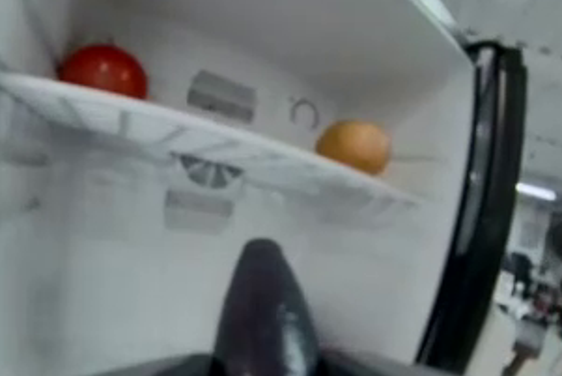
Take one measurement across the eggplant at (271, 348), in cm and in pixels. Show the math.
True size ~ 3.8 cm
Edge pixels: (213, 348), (318, 348)
Size in the image = 318 - 213 = 105 px
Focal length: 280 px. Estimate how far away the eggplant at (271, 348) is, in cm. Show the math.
Depth = focal length * true size / size in the image = 280 * 3.8 / 105 = 10.1 cm
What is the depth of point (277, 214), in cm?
38.8
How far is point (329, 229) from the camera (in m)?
0.378
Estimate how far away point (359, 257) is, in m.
0.330
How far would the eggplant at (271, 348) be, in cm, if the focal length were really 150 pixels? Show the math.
Depth = focal length * true size / size in the image = 150 * 3.8 / 105 = 5.4 cm
